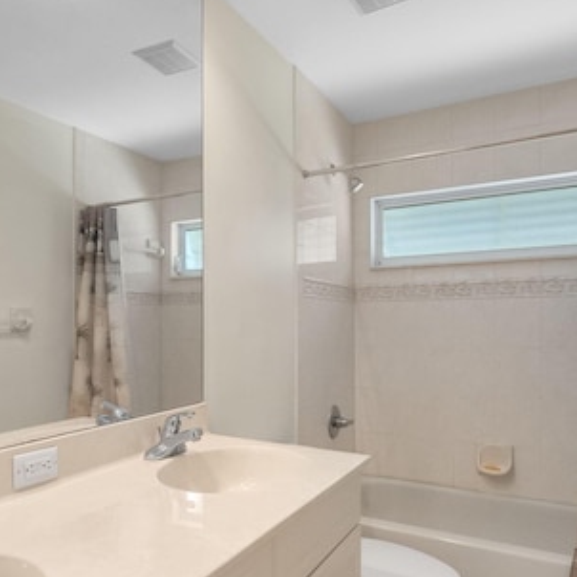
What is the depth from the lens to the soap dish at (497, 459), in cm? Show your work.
Opposite edges: (476, 461), (514, 461)
Actual size across the line of sight ≈ 18.3 cm
Apparent size = 514 - 476 = 38 px
Focal length ≈ 510 px
Depth = focal length * actual size / apparent size = 510 * 18.3 / 38 = 245.6 cm
